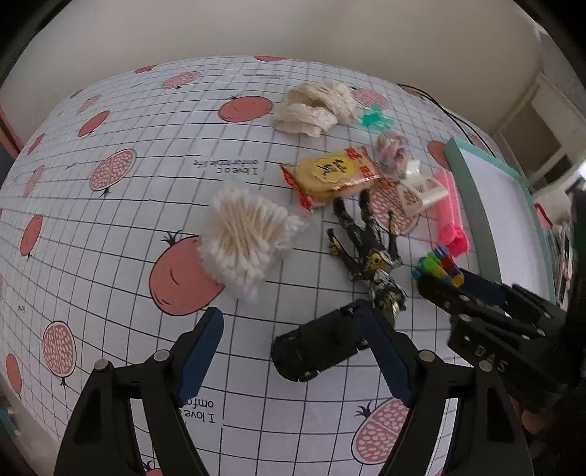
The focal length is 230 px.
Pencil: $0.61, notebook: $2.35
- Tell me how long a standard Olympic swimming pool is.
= A standard Olympic swimming pool is 50 metres long.
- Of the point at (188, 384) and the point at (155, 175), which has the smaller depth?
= point at (188, 384)
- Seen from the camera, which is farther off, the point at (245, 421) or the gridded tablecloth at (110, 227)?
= gridded tablecloth at (110, 227)
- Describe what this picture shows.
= A black gripper reaches over a table with a patterned cloth, where a black cylinder, a shiny gold and red packet, pale crumpled bundles and other small items lie.
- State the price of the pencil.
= The pencil costs $0.61.
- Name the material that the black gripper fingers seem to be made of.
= Black plastic
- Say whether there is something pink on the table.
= Yes, there is.
